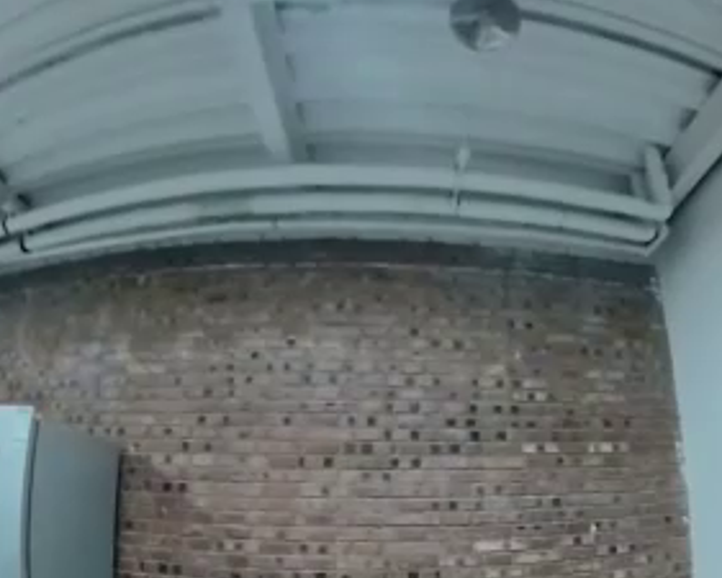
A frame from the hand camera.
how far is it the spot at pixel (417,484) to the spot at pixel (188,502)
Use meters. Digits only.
0.933

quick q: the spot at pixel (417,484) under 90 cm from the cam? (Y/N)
N

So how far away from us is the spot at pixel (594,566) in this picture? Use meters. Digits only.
1.066

